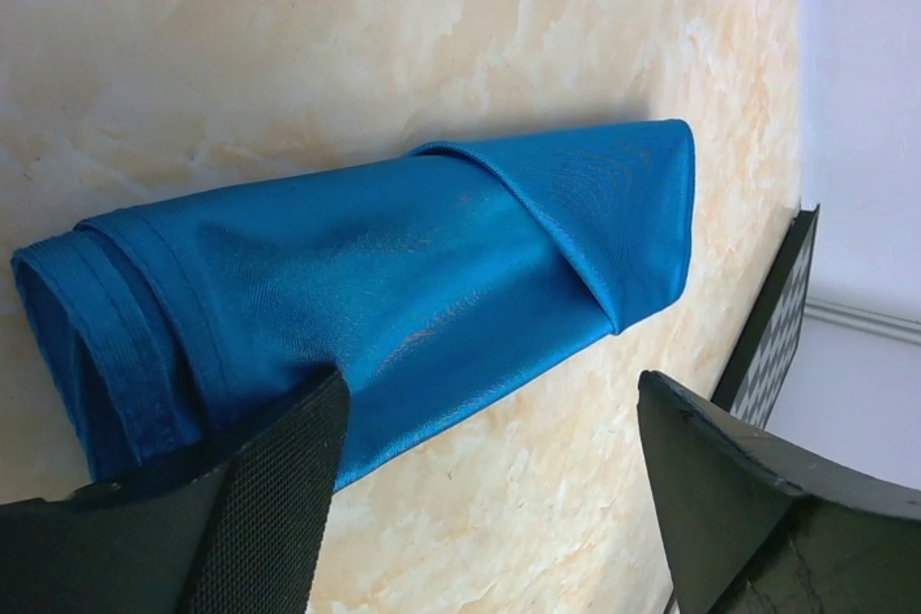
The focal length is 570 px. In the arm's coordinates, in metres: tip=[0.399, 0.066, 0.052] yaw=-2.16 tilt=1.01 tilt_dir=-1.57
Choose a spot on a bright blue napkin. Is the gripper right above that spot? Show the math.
Bright blue napkin: at (433, 267)
Going straight down, the gripper lands at: (444, 368)
Offset right in the picture ~ -0.003 m
Offset up in the picture ~ 0.031 m
Picture right, in the arm's axes = (cos(yaw), sin(yaw)) = (cos(-2.16), sin(-2.16)) = (-0.556, -0.831)
Picture up, in the arm's axes = (-sin(yaw), cos(yaw)) = (0.831, -0.556)
Move = offset right * picture right + offset up * picture up = -0.003 * (-0.556, -0.831) + 0.031 * (0.831, -0.556) = (0.027, -0.015) m
New position = tip + move = (0.399, 0.066) + (0.027, -0.015) = (0.426, 0.051) m
Distance to move = sqrt(0.027**2 + (-0.015)**2) = 0.031 m
Lined up (within 0.02 m)? 0.031 >= 0.02, so no
